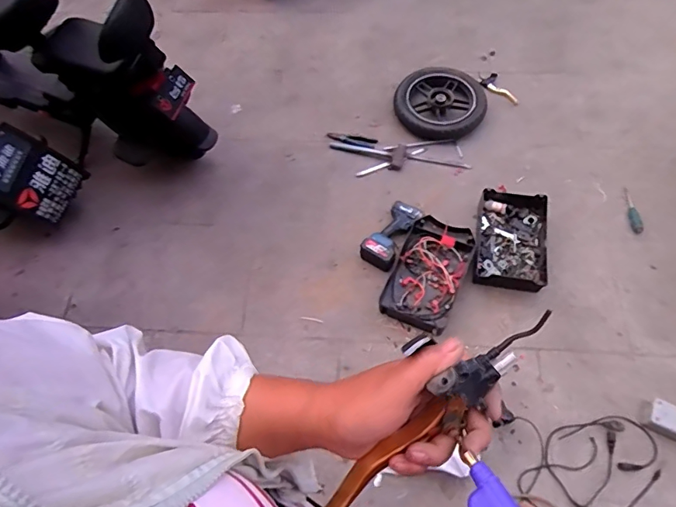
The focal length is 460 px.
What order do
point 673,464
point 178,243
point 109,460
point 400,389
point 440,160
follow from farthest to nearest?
1. point 440,160
2. point 178,243
3. point 673,464
4. point 400,389
5. point 109,460

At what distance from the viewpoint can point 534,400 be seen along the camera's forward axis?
1.274m

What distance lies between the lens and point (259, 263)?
1.483m

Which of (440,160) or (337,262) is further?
(440,160)

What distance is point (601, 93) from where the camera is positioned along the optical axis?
1.789 m

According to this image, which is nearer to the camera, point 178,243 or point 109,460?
point 109,460

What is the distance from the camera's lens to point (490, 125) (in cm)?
171.8

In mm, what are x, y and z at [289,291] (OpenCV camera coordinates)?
(-152, 119, 1443)

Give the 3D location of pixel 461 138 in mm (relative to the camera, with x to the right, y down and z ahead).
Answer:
(455, -425, 1709)

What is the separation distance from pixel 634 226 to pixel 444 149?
0.672 metres

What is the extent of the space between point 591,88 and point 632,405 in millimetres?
1198

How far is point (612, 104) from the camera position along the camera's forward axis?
5.758ft

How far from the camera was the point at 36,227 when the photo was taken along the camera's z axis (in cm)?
152.8

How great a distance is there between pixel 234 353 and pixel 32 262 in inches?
60.10

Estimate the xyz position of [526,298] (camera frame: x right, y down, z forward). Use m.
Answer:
(0.574, 0.136, 1.411)

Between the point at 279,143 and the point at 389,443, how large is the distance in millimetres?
1501

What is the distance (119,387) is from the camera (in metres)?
0.334

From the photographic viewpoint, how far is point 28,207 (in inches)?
52.37

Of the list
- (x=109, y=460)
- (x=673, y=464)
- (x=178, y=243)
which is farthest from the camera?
(x=178, y=243)

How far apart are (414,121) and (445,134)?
0.127m

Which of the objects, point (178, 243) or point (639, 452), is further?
point (178, 243)

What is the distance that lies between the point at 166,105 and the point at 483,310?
3.633 ft

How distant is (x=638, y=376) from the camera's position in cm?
129.9
